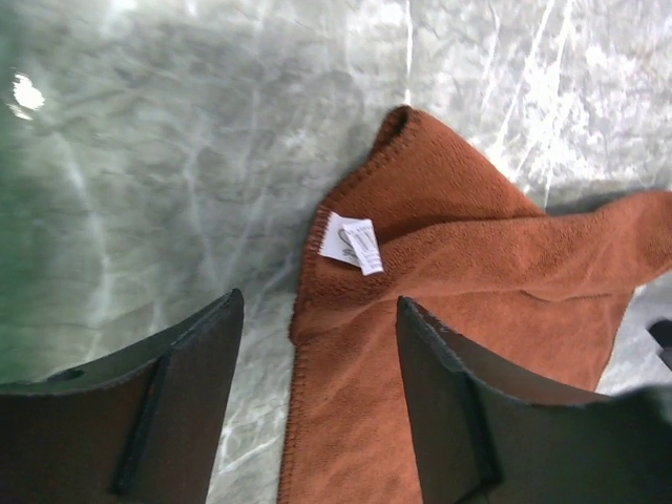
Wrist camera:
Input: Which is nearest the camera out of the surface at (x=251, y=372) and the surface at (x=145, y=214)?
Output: the surface at (x=145, y=214)
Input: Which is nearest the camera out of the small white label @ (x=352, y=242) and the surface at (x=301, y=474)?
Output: the small white label @ (x=352, y=242)
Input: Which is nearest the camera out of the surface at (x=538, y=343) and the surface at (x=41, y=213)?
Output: the surface at (x=41, y=213)
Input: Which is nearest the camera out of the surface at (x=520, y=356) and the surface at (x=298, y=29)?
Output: the surface at (x=298, y=29)
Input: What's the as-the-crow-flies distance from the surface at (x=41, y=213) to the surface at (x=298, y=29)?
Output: 10.5 centimeters
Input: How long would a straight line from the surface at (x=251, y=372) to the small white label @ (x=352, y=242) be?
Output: 7.3 centimeters
